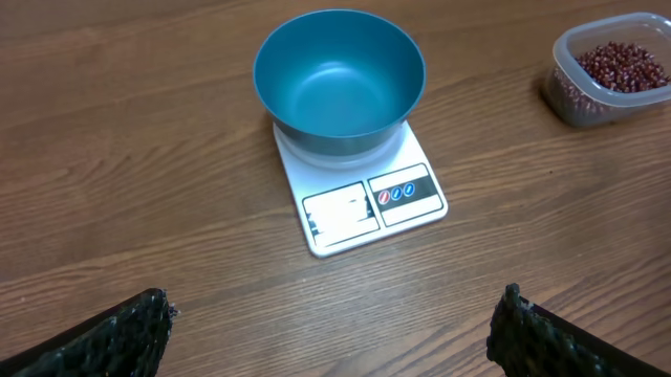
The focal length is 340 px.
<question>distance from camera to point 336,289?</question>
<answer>336mm.</answer>
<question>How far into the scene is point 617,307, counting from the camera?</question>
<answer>331mm.</answer>
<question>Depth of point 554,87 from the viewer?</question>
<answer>418mm.</answer>
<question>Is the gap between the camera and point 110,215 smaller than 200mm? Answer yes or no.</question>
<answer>No.</answer>
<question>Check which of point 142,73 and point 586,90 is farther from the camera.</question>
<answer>Point 142,73.</answer>
